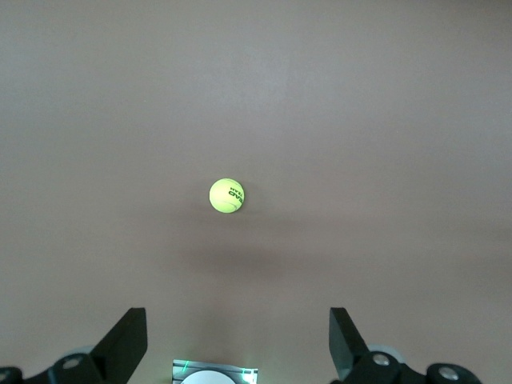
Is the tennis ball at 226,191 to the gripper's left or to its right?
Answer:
For the tennis ball at 226,191, it's left.
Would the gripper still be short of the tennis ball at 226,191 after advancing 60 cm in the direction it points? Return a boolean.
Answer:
False
